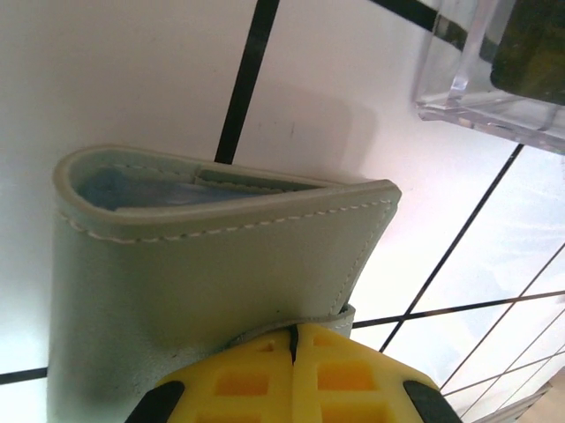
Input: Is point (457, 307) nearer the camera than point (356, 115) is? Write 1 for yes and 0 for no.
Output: 0
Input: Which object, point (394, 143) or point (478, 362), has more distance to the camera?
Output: point (478, 362)
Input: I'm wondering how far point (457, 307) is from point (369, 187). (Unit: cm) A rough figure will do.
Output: 12 cm
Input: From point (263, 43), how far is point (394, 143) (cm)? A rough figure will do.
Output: 4 cm
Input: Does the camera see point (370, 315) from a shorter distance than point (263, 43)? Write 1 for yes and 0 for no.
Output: 0
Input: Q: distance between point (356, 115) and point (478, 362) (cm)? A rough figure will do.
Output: 25 cm
